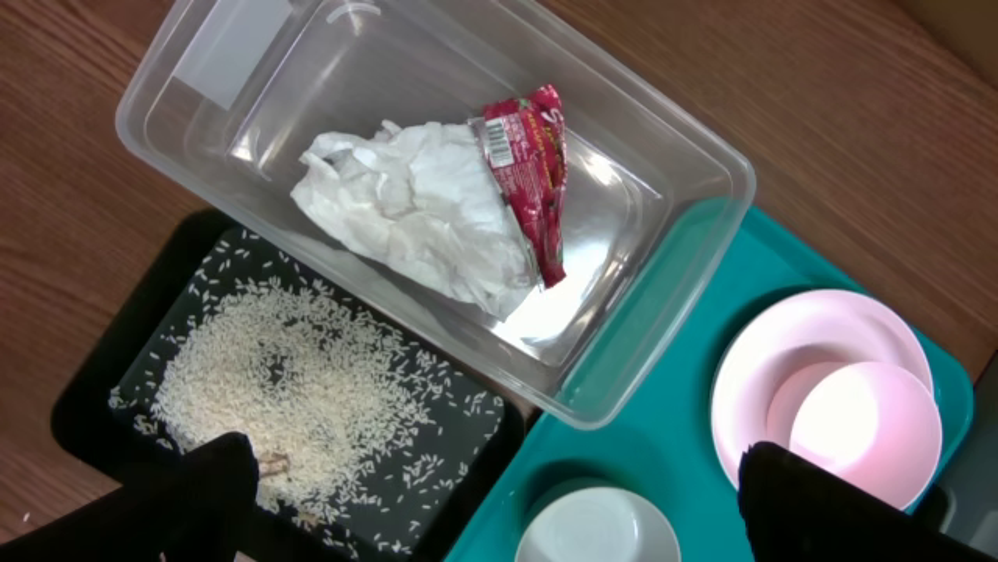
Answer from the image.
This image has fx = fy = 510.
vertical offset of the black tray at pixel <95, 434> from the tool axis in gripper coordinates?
down 18.1 cm

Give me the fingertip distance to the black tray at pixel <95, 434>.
39.5 cm

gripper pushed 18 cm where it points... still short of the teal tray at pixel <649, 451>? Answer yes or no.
yes

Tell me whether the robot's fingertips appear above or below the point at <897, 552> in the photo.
above

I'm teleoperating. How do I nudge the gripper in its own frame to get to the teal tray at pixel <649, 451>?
right 11.7 cm, down 22.5 cm, forward 23.1 cm

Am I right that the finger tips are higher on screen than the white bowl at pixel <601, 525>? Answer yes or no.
yes

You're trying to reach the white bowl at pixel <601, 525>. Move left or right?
right

